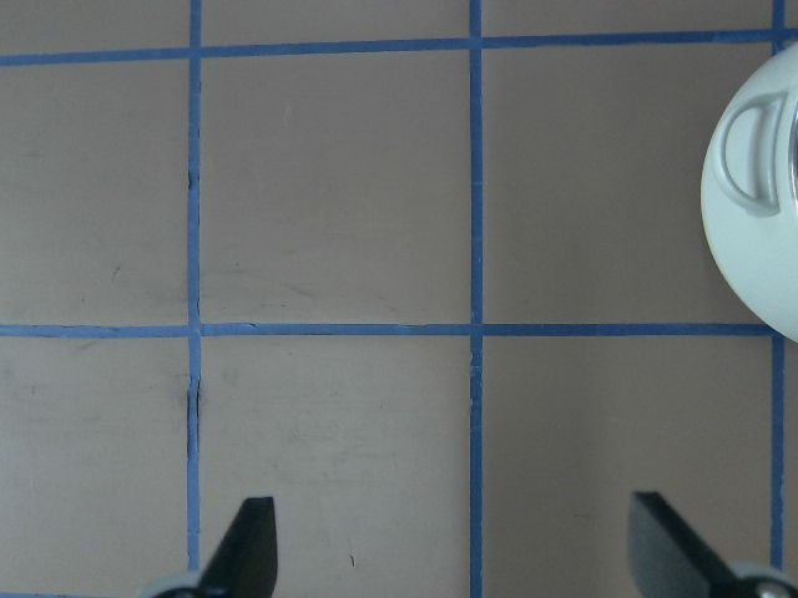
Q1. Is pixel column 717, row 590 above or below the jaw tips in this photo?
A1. Below.

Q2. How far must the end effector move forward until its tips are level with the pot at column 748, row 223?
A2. About 22.4 cm.

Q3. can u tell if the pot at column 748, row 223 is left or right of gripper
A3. Right.

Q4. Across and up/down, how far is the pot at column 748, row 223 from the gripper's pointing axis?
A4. Right by 21.3 cm and up by 8.5 cm.

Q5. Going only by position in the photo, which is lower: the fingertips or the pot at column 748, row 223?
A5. The fingertips.

